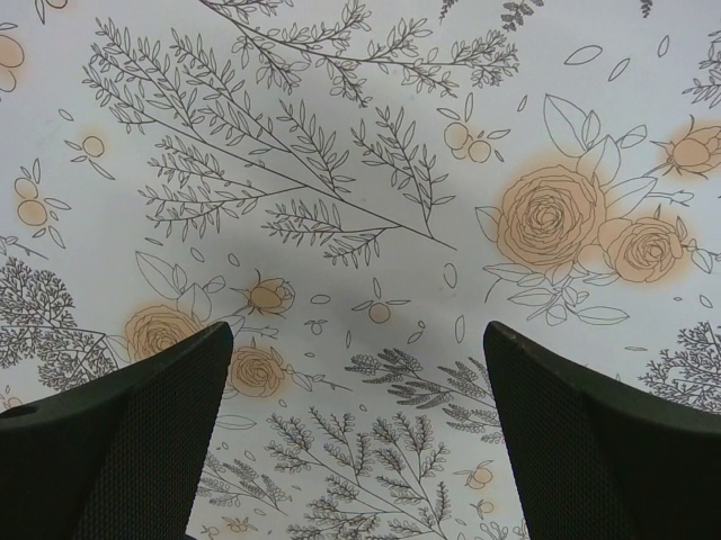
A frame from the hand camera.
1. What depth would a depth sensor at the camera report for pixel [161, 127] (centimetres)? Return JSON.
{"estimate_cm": 16.8}
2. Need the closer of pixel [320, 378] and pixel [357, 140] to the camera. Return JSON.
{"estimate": "pixel [357, 140]"}
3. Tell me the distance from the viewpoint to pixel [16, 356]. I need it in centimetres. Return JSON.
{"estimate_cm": 20.7}
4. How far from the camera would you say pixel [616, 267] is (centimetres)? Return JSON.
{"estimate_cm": 17.4}
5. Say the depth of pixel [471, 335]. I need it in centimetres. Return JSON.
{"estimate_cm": 18.8}
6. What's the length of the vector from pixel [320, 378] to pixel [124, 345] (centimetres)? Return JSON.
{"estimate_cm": 9.1}
